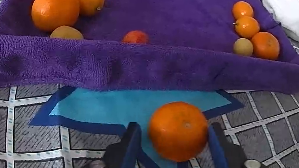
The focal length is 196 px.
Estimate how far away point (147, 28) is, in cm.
19.1
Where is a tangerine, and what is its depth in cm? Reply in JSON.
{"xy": [179, 130], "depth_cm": 11.2}
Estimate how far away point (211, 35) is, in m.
0.223
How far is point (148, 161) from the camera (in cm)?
11.9
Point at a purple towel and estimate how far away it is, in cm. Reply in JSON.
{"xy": [145, 6], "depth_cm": 21.2}
